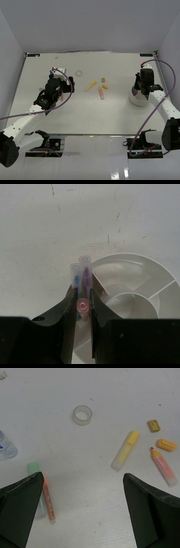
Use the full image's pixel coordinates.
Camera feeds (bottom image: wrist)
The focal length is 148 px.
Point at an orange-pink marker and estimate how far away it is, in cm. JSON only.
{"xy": [164, 466], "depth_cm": 35.4}
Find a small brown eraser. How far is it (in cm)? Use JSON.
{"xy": [154, 425], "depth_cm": 39.5}
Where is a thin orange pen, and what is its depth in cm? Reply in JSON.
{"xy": [48, 499], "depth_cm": 31.0}
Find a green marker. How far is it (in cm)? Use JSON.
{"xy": [34, 468], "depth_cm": 32.6}
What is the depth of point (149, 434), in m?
0.40
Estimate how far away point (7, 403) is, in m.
0.39
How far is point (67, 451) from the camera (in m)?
0.36
